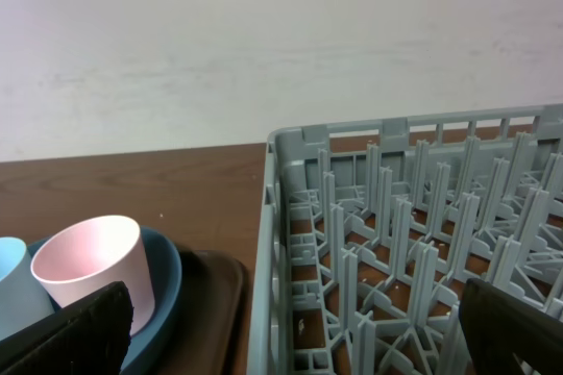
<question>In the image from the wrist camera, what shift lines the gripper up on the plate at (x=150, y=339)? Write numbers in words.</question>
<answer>left nine centimetres and down twelve centimetres</answer>
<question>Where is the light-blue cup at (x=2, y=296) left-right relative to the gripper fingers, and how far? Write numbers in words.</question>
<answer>left twenty centimetres</answer>
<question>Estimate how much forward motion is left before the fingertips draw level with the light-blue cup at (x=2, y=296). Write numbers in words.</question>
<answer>ten centimetres</answer>
